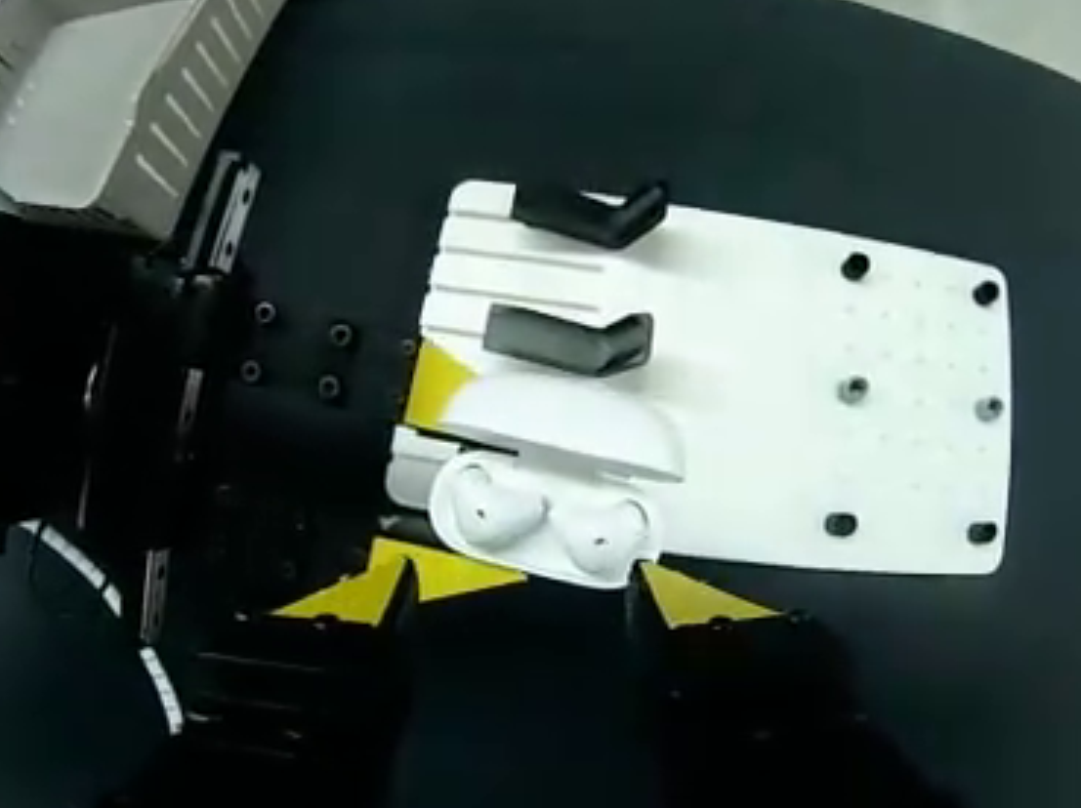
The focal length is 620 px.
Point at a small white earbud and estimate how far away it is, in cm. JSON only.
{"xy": [496, 513], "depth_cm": 12.1}
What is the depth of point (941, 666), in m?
0.216
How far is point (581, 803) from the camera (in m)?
0.222
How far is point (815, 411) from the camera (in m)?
0.253
